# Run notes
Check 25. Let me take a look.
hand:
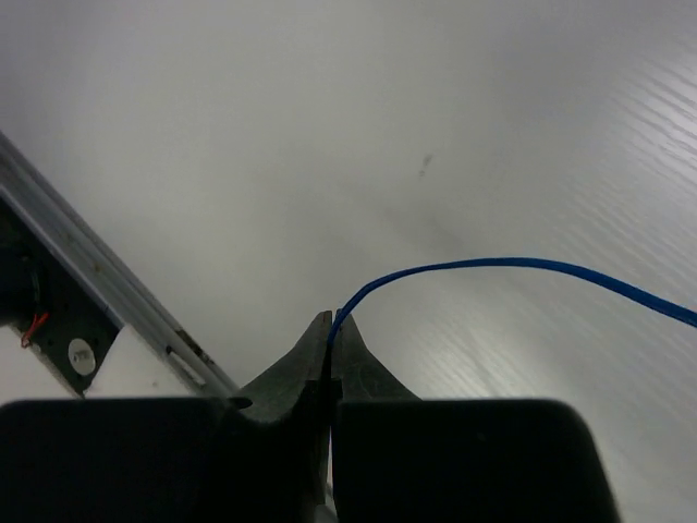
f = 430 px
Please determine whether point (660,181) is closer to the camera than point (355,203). Yes
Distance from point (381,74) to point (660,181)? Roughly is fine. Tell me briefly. It comes to 132 millimetres.
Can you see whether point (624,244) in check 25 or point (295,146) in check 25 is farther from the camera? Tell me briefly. Point (295,146) in check 25 is the more distant one.
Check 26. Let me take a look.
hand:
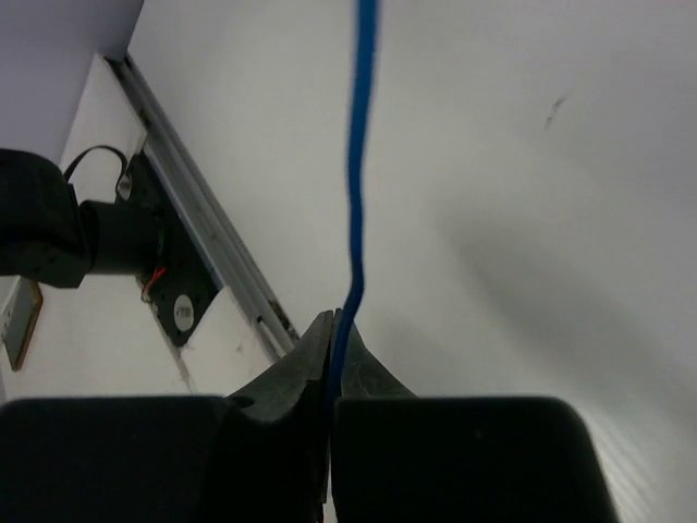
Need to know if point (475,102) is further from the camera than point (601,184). Yes
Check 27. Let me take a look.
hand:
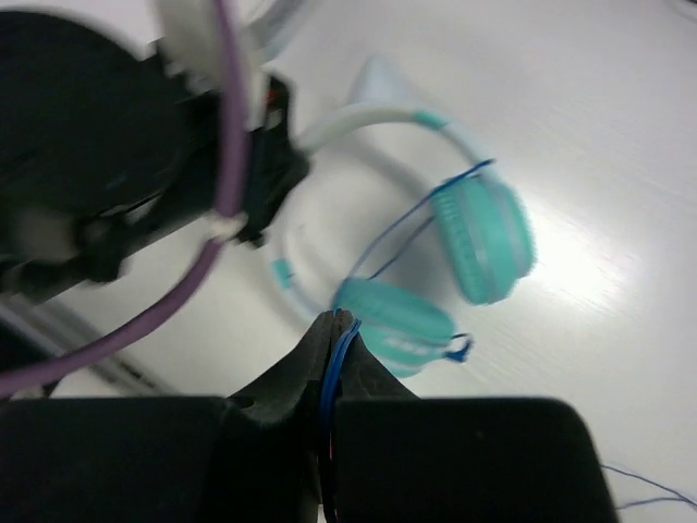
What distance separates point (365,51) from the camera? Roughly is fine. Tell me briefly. 392 millimetres from the camera.
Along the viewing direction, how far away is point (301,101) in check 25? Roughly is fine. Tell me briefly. About 234 millimetres from the camera.
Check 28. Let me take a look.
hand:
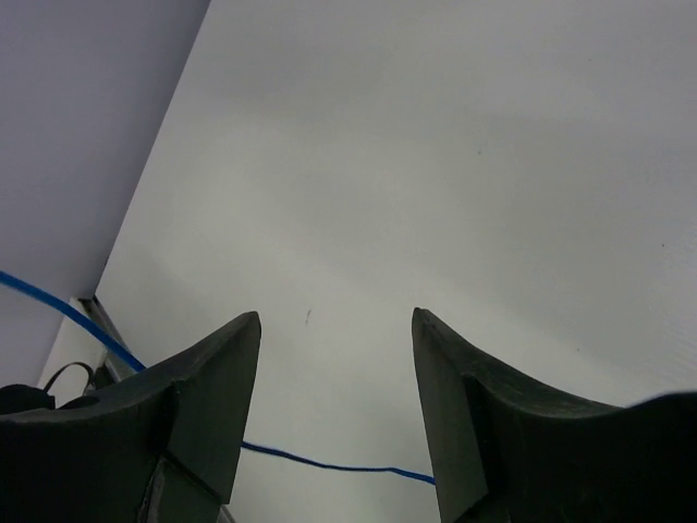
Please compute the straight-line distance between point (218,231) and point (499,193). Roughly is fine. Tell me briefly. Straight line: 311 millimetres.
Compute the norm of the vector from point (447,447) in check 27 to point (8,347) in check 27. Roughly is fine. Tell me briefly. Around 498 millimetres.
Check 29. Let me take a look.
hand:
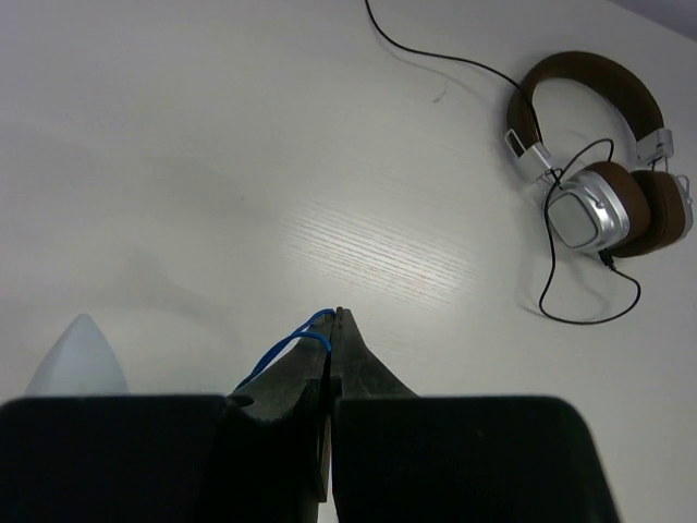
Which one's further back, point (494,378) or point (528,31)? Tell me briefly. Point (528,31), by depth.
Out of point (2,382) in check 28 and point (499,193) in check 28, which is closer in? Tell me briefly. Point (499,193) in check 28, by the look of it.
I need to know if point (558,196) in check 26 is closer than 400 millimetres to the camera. Yes
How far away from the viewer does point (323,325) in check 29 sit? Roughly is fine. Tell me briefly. Approximately 130 millimetres.
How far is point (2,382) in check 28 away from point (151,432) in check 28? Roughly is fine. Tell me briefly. About 839 millimetres apart.
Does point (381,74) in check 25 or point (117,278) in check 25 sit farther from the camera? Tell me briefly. point (117,278) in check 25
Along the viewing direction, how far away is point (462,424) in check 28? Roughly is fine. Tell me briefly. The camera is 86 millimetres from point (462,424) in check 28.
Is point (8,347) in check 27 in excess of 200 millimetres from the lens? Yes
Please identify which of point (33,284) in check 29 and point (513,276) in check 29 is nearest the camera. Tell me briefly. Point (33,284) in check 29, I think.
